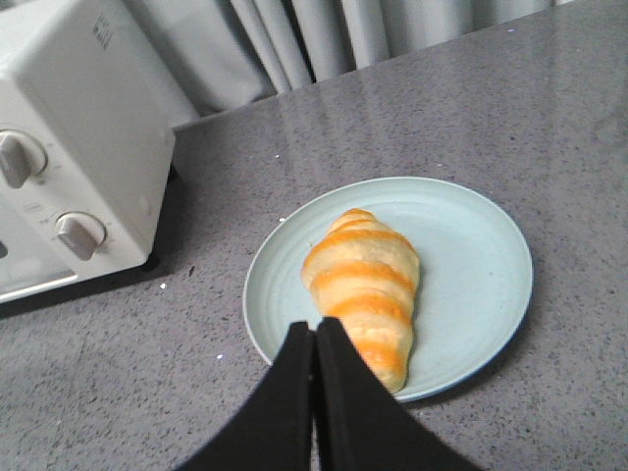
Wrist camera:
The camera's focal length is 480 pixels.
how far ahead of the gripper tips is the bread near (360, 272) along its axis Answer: 18.2cm in the pointing direction.
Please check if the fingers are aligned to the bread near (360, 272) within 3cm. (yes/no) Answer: no
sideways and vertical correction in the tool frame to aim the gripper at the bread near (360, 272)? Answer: Go 3.0cm to the right and 6.7cm down.
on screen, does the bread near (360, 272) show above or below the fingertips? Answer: In the frame, the bread near (360, 272) is above the fingertips.
